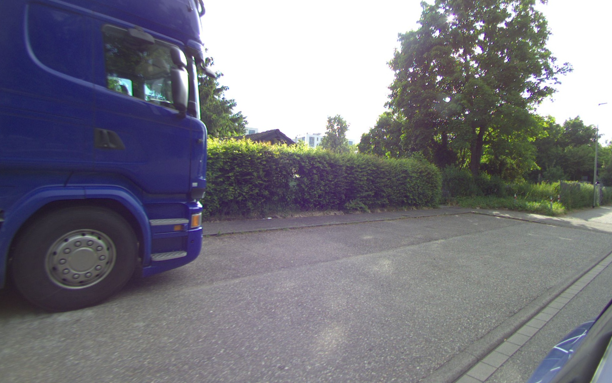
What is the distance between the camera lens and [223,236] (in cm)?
703

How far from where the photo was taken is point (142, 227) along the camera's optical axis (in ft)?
11.9

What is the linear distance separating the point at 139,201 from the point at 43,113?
1197 mm

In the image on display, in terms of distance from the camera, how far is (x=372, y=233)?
8.31 metres

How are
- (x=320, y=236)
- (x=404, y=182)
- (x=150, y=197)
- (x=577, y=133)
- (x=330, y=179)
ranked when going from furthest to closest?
1. (x=577, y=133)
2. (x=404, y=182)
3. (x=330, y=179)
4. (x=320, y=236)
5. (x=150, y=197)

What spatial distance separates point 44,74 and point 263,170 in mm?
6939

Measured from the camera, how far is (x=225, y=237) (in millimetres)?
7026

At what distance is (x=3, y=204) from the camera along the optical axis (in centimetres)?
291

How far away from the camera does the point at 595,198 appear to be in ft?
86.3

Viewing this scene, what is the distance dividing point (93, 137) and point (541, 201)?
20.8m

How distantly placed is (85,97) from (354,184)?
33.0 feet

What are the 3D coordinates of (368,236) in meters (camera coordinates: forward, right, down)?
(7.89, 1.52, 1.06)

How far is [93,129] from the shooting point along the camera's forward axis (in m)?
3.26

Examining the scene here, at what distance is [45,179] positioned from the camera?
3098 millimetres

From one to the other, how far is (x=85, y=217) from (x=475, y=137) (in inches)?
777

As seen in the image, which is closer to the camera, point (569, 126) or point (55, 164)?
point (55, 164)

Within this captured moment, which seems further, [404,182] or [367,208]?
[404,182]

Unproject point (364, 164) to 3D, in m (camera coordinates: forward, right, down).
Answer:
(12.70, 2.28, -1.02)

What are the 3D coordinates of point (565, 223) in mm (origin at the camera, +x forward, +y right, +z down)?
(13148, 10504, 1236)

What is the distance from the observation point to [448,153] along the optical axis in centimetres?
2295

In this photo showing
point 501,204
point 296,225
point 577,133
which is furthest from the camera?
point 577,133

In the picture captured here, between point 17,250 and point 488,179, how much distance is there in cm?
2198

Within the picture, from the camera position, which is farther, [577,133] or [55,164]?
[577,133]
